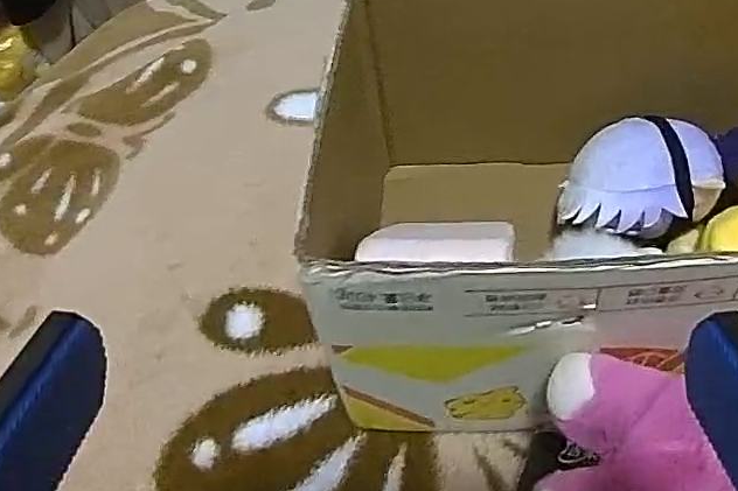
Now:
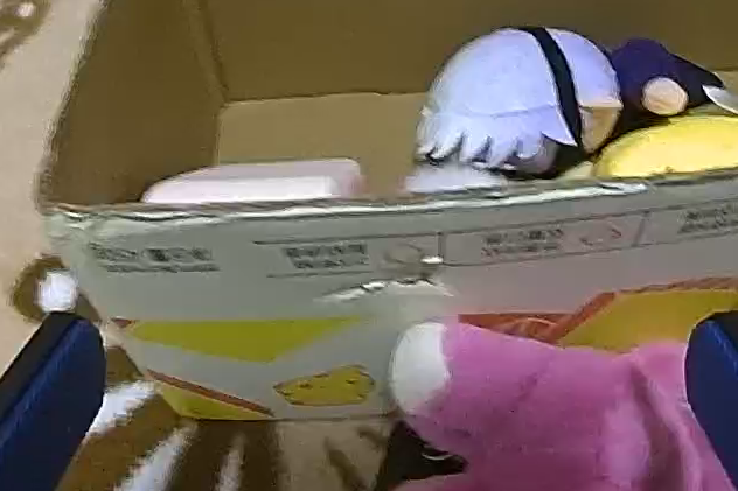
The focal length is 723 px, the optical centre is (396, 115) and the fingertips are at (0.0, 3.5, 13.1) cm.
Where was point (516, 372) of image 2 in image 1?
[642, 392]
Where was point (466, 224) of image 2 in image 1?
[617, 281]
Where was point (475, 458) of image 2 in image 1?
[609, 455]
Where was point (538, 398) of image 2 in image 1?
[656, 412]
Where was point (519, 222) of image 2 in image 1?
[654, 281]
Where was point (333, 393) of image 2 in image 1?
[489, 409]
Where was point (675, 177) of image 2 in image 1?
out of view
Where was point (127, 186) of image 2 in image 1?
[341, 239]
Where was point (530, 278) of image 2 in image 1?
[656, 321]
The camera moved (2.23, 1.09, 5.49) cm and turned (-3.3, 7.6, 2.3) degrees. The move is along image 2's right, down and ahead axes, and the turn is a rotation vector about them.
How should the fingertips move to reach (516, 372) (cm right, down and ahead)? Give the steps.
Same point in image 1: (642, 392)
Lens distortion: too large to triangulate
Depth ≈ 14.1 cm
Right of the camera ≈ 2.5 cm
Down from the camera ≈ 5.3 cm
Offset = (right, down, depth) − fingertips = (2.5, 5.3, 14.1) − (0.0, 3.5, 13.1) = (2.5, 1.8, 1.0) cm
Between the fingers? no
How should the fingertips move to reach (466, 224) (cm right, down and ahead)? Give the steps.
Same point in image 1: (617, 281)
Lens distortion: too large to triangulate
Depth ≈ 13.3 cm
Right of the camera = (x − centre x) × depth ÷ focal length = (466 − 396) × 13.3 ÷ 723 = 1.3 cm
Down from the camera = (y − centre y) × depth ÷ focal length = (224 − 115) × 13.3 ÷ 723 = 2.0 cm
Offset = (right, down, depth) − fingertips = (1.3, 2.0, 13.3) − (0.0, 3.5, 13.1) = (1.3, -1.5, 0.2) cm
Between the fingers? maybe
